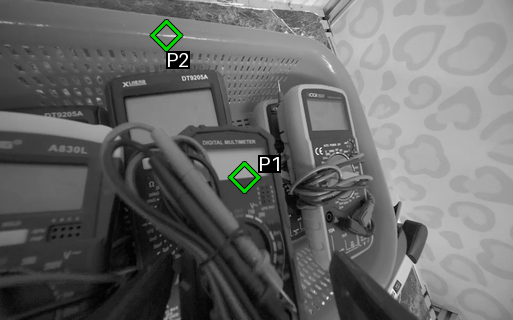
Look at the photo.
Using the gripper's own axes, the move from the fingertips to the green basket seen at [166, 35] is 2 inches to the left, 4 inches up and 4 inches forward.
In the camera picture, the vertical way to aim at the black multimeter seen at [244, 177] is up.
